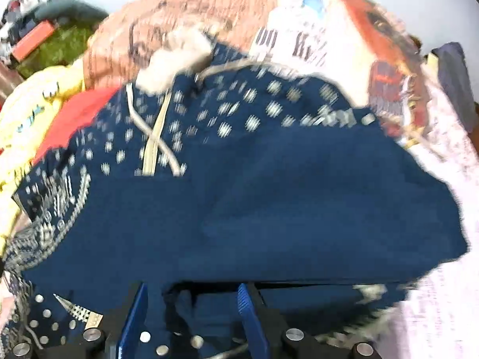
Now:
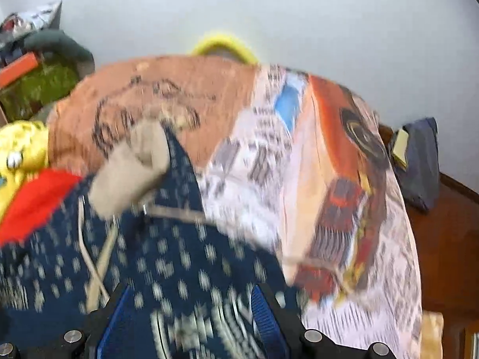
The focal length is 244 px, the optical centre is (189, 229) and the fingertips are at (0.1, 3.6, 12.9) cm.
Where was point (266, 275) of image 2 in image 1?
[336, 95]
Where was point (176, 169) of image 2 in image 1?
[220, 54]
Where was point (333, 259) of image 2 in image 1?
[392, 117]
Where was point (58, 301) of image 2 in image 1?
[108, 177]
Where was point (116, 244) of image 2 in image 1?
[171, 104]
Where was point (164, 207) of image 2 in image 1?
[217, 66]
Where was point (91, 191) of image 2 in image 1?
[138, 79]
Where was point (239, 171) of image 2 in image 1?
[281, 49]
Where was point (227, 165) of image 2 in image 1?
[269, 44]
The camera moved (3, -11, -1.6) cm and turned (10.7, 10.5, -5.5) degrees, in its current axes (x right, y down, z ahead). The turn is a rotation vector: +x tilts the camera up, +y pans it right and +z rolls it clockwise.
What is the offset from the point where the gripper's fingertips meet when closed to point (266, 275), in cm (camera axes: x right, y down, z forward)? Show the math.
Same point in image 1: (336, 95)
Lens distortion: too large to triangulate
Estimated depth ≈ 21.0 cm
Right of the camera ≈ 7.0 cm
Down from the camera ≈ 4.2 cm
Offset = (right, down, depth) - fingertips = (7.0, 4.2, 21.0) - (0.1, 3.6, 12.9) = (6.9, 0.6, 8.1) cm
Between the fingers? no
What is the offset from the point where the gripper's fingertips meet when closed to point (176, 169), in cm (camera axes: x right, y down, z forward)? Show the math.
Same point in image 1: (220, 54)
Lens distortion: too large to triangulate
Estimated depth ≈ 34.8 cm
Right of the camera ≈ -2.0 cm
Down from the camera ≈ -8.6 cm
Offset = (right, down, depth) - fingertips = (-2.0, -8.6, 34.8) - (0.1, 3.6, 12.9) = (-2.1, -12.2, 21.9) cm
Between the fingers? no
